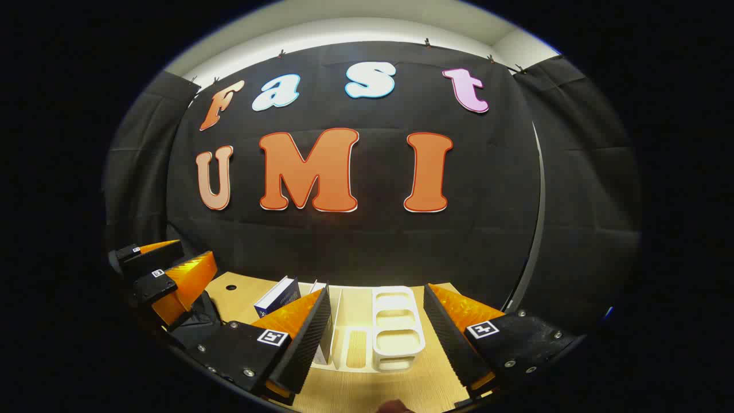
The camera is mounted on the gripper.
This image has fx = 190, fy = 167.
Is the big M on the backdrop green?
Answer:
No, it's orange.
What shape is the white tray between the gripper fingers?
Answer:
It's a long rectangle with rounded corners, split into compartments.
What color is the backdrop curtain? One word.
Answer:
Black
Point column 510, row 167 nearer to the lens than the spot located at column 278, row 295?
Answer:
no
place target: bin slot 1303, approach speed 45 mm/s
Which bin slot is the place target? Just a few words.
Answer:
Bin slot 1303
